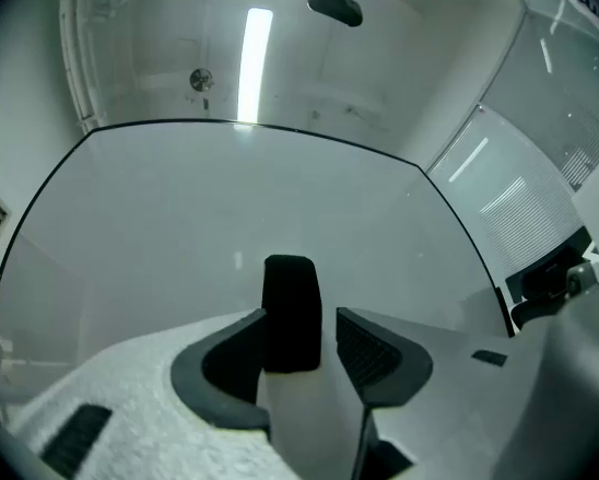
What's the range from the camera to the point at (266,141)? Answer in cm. Approx. 32.7 centimetres
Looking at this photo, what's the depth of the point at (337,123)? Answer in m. Approx. 1.985 metres
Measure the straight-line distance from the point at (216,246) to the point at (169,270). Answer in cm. Approx. 5.8 centimetres
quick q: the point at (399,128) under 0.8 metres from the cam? No
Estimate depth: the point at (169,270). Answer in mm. Approx. 149 millimetres
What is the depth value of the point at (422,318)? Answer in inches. Approx. 8.1 inches
